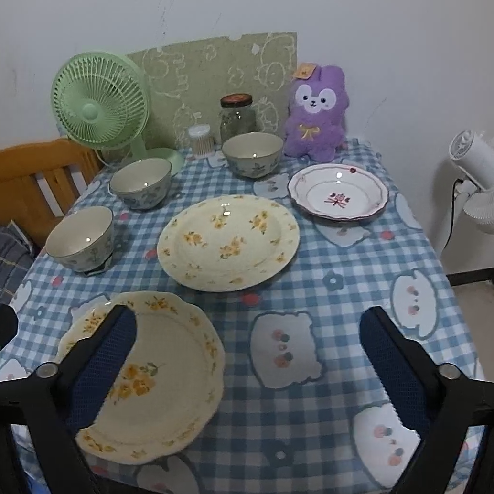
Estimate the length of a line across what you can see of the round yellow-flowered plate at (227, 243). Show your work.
Real span ≈ 20.3 cm
Edge pixels: (158, 259), (298, 227)
Span in pixels = √((298 − 158)² + (259 − 227)²) = 144 px
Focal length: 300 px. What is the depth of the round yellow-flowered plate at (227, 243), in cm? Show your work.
Depth = focal length × real span ÷ span in pixels = 300 × 20.3 ÷ 144 = 42.3 cm
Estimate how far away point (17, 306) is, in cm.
37.7
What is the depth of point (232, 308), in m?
0.364
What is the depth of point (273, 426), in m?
0.244
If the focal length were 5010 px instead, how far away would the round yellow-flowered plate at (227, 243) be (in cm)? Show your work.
Depth = focal length × real span ÷ span in pixels = 5010 × 20.3 ÷ 144 = 706.3 cm
